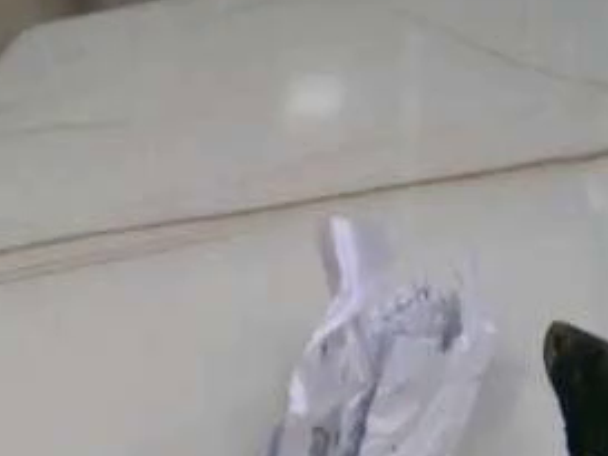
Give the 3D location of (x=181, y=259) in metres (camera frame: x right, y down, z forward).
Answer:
(-0.082, 0.015, 0.477)

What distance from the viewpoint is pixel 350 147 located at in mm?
528

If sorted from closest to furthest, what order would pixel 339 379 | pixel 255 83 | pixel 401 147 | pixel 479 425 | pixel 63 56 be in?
pixel 339 379, pixel 479 425, pixel 401 147, pixel 255 83, pixel 63 56

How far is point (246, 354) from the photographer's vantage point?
0.409m

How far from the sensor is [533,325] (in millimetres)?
393

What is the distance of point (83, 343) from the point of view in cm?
43.5

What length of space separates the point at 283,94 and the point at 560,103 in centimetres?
19.6

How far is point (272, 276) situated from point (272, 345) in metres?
0.048

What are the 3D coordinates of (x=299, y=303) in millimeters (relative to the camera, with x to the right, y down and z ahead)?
(-4, 33, 431)

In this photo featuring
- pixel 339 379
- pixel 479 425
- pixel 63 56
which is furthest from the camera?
pixel 63 56

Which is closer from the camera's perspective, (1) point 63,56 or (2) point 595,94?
(2) point 595,94

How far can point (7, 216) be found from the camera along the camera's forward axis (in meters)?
0.547

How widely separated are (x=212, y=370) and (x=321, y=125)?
19.9 centimetres

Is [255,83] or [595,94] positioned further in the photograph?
[255,83]

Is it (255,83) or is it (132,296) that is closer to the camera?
(132,296)

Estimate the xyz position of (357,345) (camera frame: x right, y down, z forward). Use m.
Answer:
(0.018, 0.032, 0.269)

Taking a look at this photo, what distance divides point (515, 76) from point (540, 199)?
0.114m

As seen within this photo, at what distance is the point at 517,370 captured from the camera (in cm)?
37.5

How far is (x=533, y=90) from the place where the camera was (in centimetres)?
53.6

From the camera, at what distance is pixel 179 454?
0.368 m

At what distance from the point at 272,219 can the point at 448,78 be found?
0.163 meters

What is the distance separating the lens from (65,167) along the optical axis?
1.906 ft

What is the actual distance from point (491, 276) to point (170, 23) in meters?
0.426
